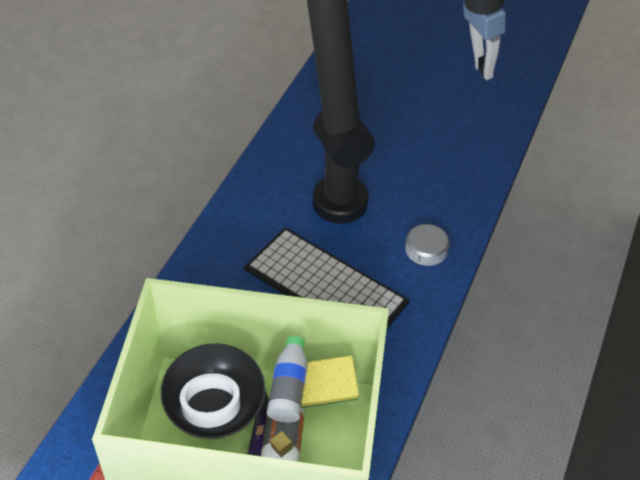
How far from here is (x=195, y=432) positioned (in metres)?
1.472

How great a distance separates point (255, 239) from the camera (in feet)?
6.330

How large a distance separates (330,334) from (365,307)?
0.314 ft

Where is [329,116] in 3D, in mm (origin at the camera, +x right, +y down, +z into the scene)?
(18, -227, 1770)

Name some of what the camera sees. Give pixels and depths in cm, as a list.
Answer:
- bowl (213,397): 152.7 cm
- cube (281,444): 143.9 cm

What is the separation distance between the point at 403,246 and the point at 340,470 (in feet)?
2.165

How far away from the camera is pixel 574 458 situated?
7.651ft

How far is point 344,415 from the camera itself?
1.667 metres

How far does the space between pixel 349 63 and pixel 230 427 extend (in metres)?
0.655

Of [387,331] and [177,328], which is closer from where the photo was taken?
[177,328]

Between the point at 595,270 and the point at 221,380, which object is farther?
the point at 595,270

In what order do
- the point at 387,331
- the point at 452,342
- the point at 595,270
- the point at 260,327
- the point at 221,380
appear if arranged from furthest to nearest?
the point at 595,270, the point at 452,342, the point at 387,331, the point at 260,327, the point at 221,380

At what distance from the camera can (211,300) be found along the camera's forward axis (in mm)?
1585

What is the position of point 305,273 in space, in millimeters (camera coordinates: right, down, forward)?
(-28, 65, 1853)

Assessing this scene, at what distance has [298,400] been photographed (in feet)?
4.813

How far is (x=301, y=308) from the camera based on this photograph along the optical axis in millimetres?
1566

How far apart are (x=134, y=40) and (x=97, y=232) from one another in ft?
3.151

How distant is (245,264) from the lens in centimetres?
188.7
